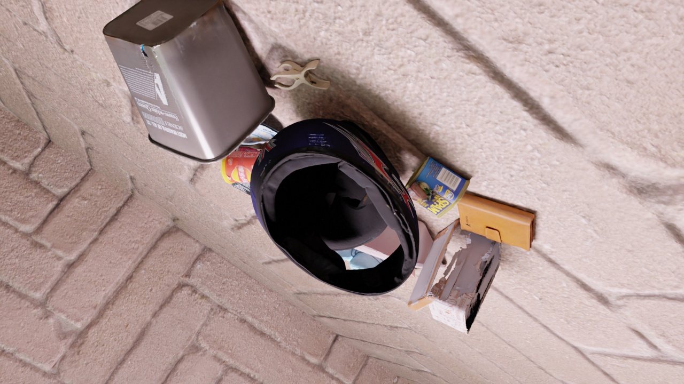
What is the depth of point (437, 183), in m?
0.821
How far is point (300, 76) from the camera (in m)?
0.782
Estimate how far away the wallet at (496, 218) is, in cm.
86.6
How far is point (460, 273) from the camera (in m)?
0.896
